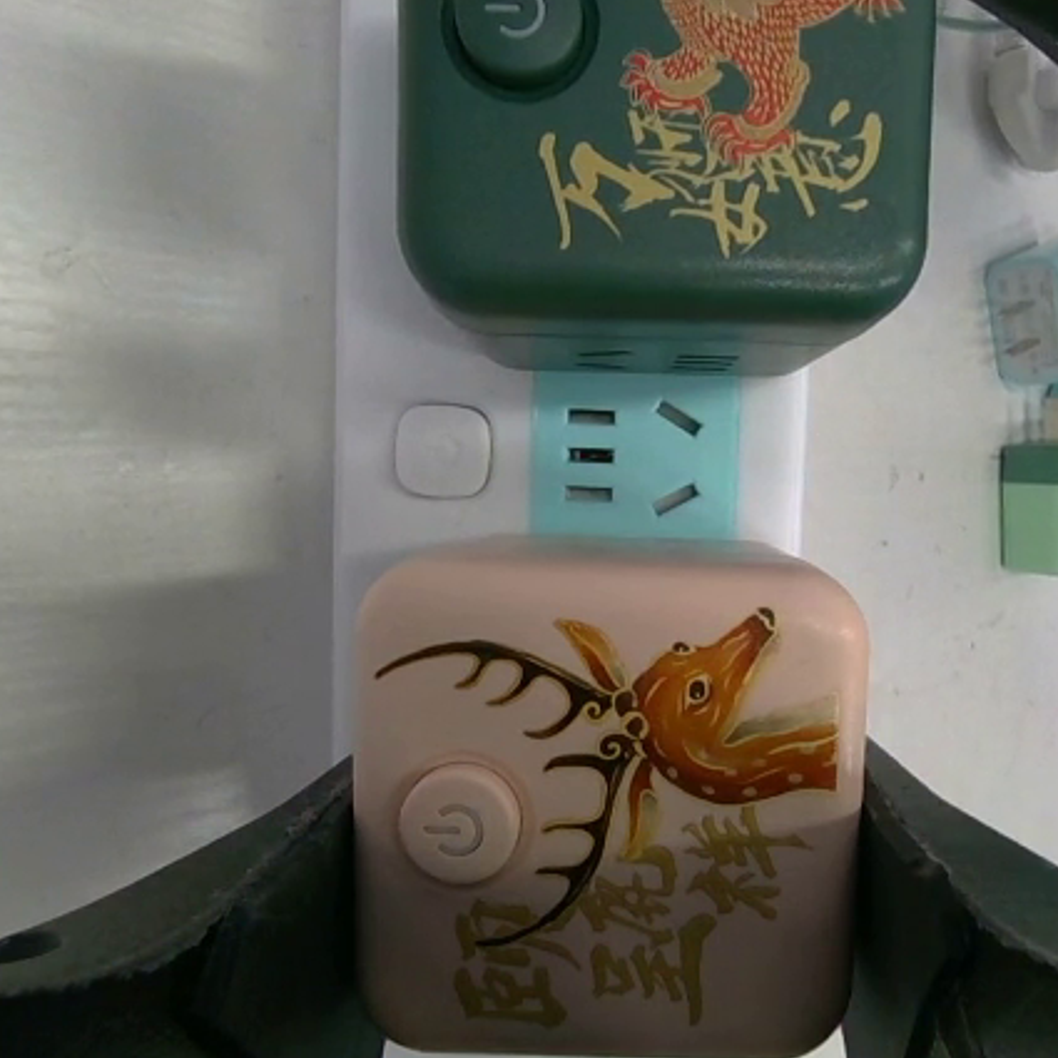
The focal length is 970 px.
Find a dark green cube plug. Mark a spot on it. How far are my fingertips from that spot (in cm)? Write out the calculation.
Where the fingertips would meet: at (622, 736), depth ≈ 14.8 cm
Dark green cube plug: at (673, 195), depth ≈ 9.6 cm
Forward = object depth - fingertip depth = 9.6 - 14.8 = -5.2 cm
Right of the fingertips ≈ 0.8 cm
Down from the fingertips ≈ -6.2 cm
Distance = √(forward² + right² + down²) = √((-5.2)² + 0.8² + (-6.2)²) = 8.1 cm
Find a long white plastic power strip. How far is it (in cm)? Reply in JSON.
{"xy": [367, 344], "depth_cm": 14.7}
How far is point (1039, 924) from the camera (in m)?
0.07
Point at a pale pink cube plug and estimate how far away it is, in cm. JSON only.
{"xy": [613, 805], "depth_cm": 9.9}
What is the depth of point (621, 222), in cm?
9.6
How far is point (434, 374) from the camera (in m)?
0.15
